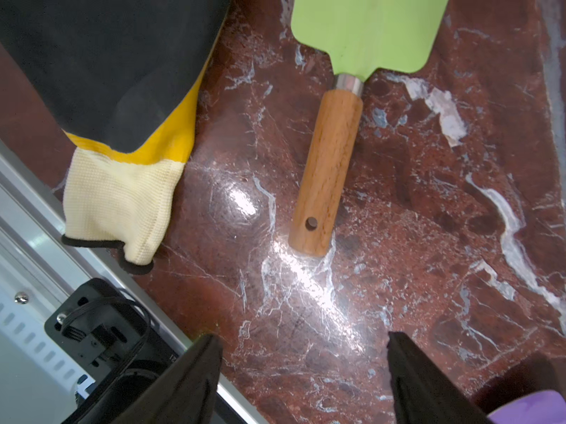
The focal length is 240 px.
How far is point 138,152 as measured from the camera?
0.142m

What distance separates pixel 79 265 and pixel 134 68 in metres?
0.155

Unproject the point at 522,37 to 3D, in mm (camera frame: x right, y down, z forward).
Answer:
(122, -84, 111)

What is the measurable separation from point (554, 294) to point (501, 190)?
0.077 m

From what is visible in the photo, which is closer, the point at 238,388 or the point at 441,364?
the point at 441,364

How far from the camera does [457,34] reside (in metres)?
0.116

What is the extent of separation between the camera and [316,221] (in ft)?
0.401

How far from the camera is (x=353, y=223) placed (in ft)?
0.496

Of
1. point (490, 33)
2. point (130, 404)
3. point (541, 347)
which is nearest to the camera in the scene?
point (490, 33)

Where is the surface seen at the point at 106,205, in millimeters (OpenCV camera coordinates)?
(-117, -4, 169)

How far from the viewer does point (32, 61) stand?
0.137 meters

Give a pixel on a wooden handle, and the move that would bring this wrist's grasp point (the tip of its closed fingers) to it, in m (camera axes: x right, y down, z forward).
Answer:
(325, 172), offset (0.014, -0.068, 0.022)

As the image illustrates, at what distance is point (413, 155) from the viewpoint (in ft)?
0.440

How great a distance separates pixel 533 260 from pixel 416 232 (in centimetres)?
7.3

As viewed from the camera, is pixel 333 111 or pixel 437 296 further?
pixel 437 296

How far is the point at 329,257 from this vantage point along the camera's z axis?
0.526 feet

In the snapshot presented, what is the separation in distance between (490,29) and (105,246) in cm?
25.8

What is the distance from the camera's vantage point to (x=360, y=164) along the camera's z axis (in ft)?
0.464
